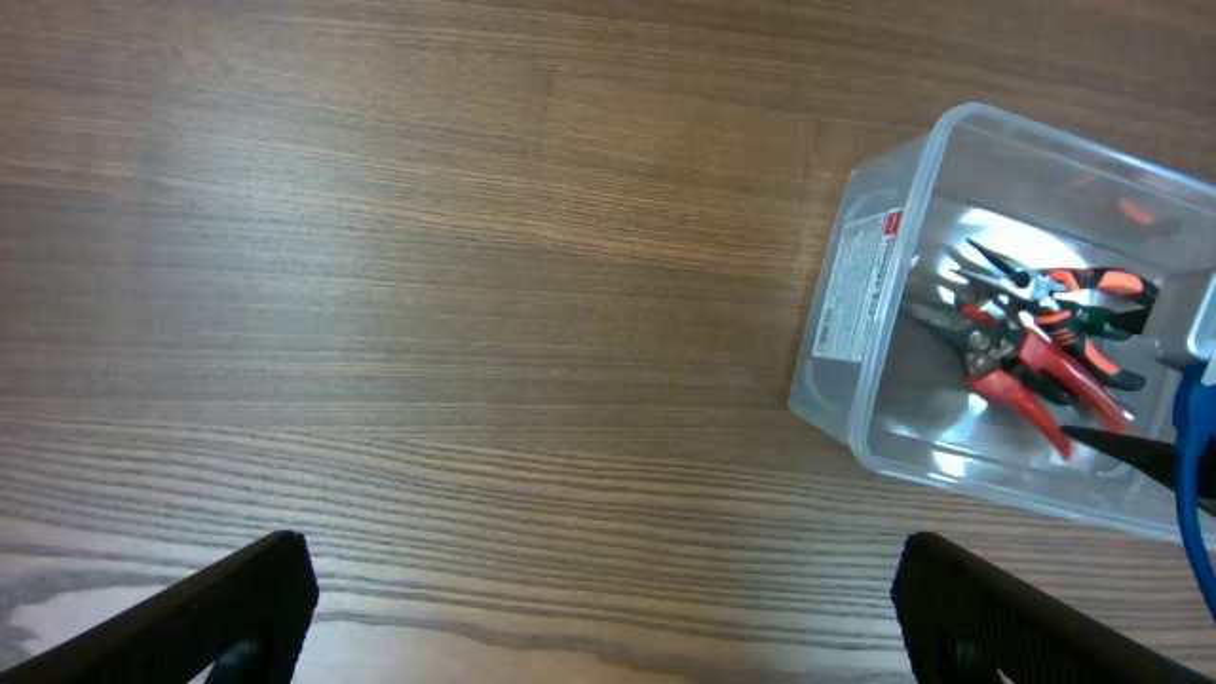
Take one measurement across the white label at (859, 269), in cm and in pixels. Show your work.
Actual span ≈ 7.8 cm
Endpoints: (838, 357), (873, 215)
Span in pixels = √((873 - 838)² + (357 - 215)²) = 146 px
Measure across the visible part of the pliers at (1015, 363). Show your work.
Actual span ≈ 5.0 cm
Endpoints: (988, 398), (1038, 334)
Span in pixels = √((1038 - 988)² + (398 - 334)²) = 81 px
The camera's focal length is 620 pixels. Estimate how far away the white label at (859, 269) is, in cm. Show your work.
Distance from the camera = focal length · actual span / span in pixels = 620 · 7.8 / 146 = 33.1 cm
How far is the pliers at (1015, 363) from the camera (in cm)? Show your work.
Distance from the camera = focal length · actual span / span in pixels = 620 · 5.0 / 81 = 38.3 cm
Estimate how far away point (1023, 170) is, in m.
0.349
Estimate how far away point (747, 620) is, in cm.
40.3
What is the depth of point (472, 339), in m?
0.358
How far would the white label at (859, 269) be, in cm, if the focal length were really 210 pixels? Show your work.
Distance from the camera = focal length · actual span / span in pixels = 210 · 7.8 / 146 = 11.2 cm
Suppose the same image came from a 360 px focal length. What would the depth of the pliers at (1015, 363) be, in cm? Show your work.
Distance from the camera = focal length · actual span / span in pixels = 360 · 5.0 / 81 = 22.2 cm
